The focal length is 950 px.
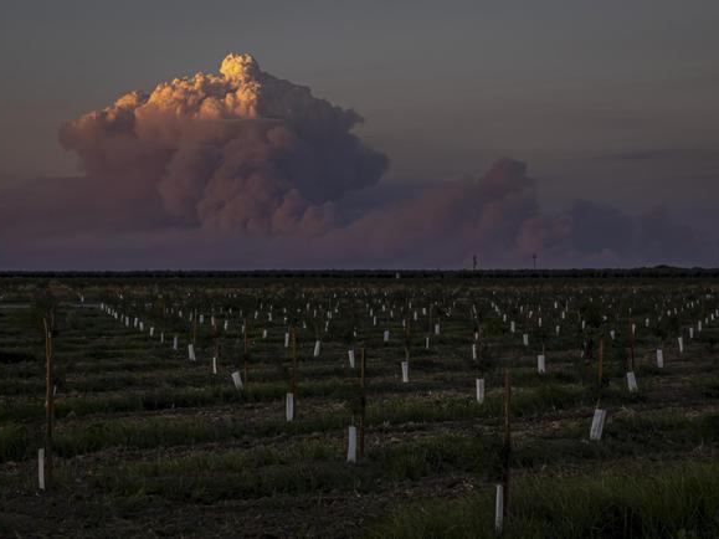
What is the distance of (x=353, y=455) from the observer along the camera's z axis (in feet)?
47.7

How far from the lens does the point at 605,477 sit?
10866 mm

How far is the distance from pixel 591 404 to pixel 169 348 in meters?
19.4

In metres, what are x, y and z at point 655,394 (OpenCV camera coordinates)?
(7.15, 3.02, 22.80)

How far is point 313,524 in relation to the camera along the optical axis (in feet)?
36.8

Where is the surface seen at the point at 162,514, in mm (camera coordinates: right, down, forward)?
(-2481, 3083, 11967)

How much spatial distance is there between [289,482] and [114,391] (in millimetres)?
12581

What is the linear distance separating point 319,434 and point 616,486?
8438 millimetres

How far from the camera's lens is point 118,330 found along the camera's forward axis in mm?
45148

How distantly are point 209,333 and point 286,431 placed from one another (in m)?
22.4

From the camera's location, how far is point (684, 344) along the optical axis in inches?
1471

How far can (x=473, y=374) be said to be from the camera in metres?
27.5

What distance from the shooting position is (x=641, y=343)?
1507 inches

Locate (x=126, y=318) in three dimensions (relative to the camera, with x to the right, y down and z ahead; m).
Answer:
(-12.53, 2.64, 51.17)

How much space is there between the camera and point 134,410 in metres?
21.7

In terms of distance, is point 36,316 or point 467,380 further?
point 36,316

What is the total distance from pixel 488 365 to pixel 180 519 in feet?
42.9

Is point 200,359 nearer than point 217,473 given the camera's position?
No

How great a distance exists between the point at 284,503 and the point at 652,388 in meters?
14.2

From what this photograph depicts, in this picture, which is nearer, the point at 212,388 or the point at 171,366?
the point at 212,388

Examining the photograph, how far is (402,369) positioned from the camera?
1011 inches

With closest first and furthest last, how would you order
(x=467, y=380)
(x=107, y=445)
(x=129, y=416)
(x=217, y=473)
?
(x=217, y=473)
(x=107, y=445)
(x=129, y=416)
(x=467, y=380)

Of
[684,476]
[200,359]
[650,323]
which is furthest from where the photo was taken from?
[650,323]
